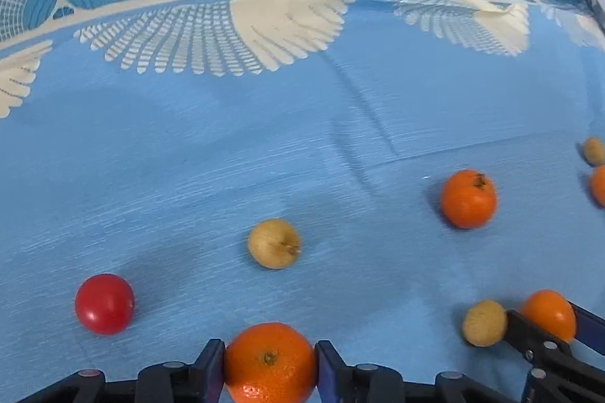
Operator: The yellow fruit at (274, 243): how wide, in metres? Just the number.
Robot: 0.027
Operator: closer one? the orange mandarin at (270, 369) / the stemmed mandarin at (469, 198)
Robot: orange mandarin
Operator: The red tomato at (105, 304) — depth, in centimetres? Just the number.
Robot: 16.9
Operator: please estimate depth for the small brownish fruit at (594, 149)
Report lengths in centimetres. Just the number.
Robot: 26.4
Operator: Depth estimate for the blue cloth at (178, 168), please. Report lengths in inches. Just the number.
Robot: 8.9
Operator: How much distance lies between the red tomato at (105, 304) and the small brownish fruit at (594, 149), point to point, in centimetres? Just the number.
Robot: 41.9
